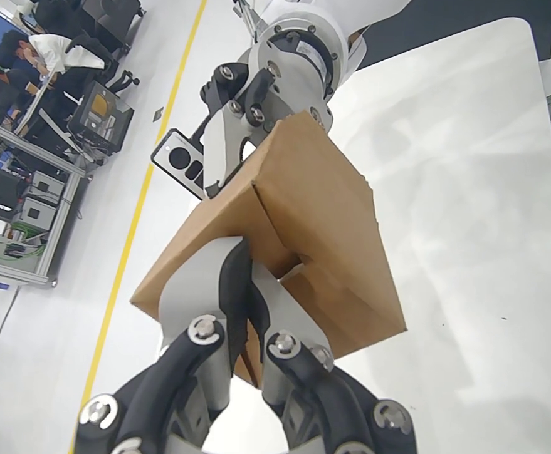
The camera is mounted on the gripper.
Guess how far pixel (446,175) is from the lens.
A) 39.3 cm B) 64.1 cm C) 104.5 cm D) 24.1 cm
A

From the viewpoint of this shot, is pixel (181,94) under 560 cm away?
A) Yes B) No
A

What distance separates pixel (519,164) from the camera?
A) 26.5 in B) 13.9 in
B

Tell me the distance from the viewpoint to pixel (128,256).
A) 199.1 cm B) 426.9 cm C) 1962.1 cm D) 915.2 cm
A

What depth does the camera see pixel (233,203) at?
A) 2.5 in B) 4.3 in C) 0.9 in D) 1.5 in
B

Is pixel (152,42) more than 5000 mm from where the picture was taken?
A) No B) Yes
A

